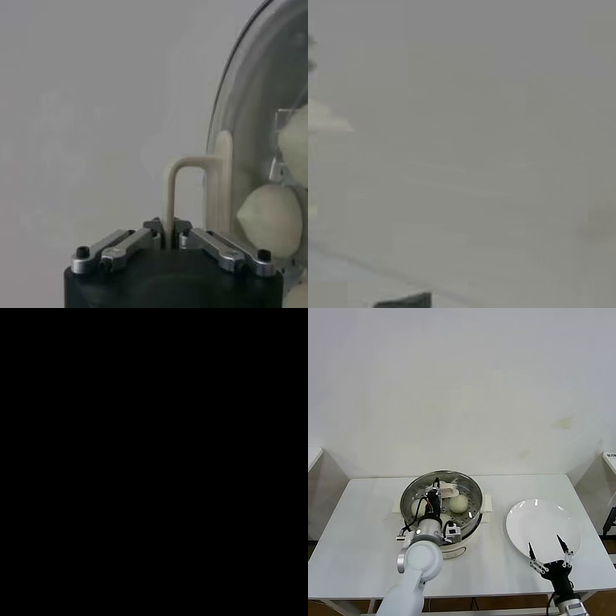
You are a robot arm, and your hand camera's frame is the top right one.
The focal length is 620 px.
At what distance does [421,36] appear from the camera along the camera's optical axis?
74.0 centimetres

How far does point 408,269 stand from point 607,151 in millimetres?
267

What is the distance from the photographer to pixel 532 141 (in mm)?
701

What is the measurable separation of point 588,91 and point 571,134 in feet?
0.17

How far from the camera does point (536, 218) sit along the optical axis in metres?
0.70

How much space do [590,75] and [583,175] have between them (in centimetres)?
11.2

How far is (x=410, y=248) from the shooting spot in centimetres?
73.0

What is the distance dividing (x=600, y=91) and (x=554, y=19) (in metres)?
0.10

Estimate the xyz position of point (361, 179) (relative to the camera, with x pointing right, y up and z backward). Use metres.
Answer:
(-0.115, -0.030, -0.742)

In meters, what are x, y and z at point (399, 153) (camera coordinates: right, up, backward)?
(-0.071, 0.001, -0.734)

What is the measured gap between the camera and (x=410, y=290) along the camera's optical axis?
27.58 inches

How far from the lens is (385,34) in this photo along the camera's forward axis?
2.479ft

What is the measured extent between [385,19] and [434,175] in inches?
7.77

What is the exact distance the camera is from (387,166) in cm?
73.6

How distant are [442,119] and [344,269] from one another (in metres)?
0.20

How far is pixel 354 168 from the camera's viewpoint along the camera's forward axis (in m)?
0.74

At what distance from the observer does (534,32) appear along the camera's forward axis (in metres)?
0.70

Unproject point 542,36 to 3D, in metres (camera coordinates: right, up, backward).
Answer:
(0.092, 0.133, -0.698)
